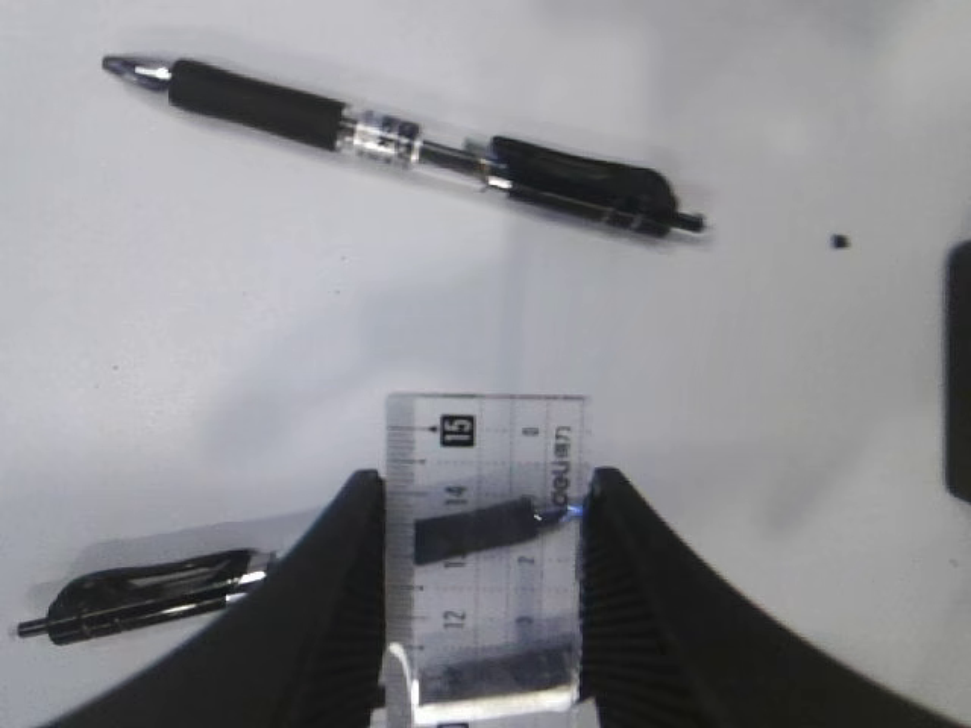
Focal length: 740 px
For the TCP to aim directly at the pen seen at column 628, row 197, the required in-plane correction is 3.8cm to the right and 2.9cm up.
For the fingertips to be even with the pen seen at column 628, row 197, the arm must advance 8.0cm.
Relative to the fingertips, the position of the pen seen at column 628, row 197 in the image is higher.
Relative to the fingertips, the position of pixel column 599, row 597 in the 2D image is lower.
